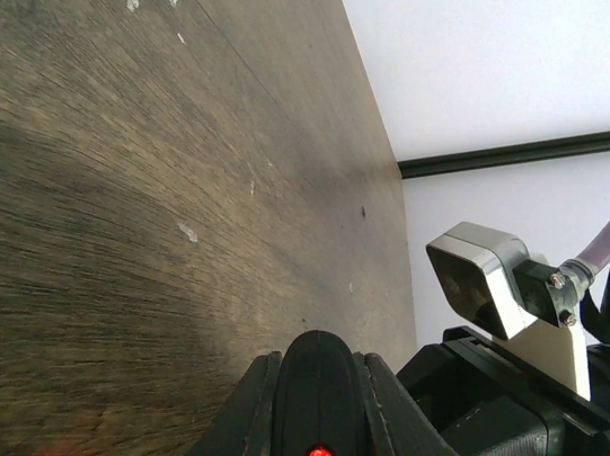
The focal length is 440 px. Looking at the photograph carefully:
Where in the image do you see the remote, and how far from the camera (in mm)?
[316, 409], 71 mm

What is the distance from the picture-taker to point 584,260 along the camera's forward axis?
0.549 feet

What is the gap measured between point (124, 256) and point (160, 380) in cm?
3.1

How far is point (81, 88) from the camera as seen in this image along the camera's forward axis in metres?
0.090

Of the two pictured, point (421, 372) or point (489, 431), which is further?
point (421, 372)

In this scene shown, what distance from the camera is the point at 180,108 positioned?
12.5 centimetres

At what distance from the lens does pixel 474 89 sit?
65.2cm

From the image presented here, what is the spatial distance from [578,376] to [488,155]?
2.438ft

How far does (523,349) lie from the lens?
193mm

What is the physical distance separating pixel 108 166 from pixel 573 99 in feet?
2.548

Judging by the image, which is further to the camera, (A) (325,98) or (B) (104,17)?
(A) (325,98)

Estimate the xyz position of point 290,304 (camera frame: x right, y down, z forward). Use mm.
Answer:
(-6, 33, 192)

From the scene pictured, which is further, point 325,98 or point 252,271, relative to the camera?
point 325,98

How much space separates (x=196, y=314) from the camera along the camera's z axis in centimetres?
12.1

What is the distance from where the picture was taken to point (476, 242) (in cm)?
18.1

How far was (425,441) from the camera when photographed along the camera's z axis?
0.061 meters

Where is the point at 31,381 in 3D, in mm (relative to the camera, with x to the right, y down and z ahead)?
(-45, 25, 72)

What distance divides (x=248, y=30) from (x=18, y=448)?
163 millimetres
